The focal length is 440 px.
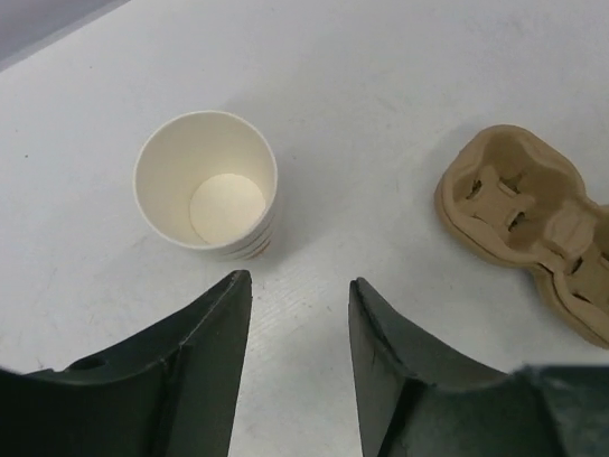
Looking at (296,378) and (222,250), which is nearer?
(222,250)

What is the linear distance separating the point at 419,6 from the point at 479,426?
49.9 centimetres

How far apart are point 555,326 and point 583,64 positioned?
26.8 centimetres

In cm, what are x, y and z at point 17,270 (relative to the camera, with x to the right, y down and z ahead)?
(-26.7, 3.9, 41.0)

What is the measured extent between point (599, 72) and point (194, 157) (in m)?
0.417

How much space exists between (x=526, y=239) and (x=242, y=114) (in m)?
0.285

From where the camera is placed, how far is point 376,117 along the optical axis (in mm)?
436

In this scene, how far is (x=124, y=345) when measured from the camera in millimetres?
86

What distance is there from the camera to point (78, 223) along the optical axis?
418 mm

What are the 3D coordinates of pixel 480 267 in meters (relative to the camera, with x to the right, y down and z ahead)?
(0.165, 0.036, 0.408)

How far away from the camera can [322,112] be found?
17.22 inches

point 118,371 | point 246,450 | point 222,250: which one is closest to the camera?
point 118,371

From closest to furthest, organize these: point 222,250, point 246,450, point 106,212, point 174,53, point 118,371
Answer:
point 118,371
point 222,250
point 246,450
point 106,212
point 174,53

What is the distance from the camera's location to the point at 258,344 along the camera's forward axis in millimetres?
397

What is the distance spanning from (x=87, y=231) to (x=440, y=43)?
0.396 m

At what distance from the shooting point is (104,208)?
421mm

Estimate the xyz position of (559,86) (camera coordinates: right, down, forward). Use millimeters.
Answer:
(258, -144, 439)

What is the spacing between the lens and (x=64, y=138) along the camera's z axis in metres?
0.434

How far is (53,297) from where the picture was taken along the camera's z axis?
15.97 inches

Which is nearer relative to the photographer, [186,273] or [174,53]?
[186,273]

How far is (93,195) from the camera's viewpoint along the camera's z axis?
0.423 m

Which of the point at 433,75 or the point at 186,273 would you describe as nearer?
the point at 186,273

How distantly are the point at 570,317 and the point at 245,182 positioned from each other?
27.8 cm
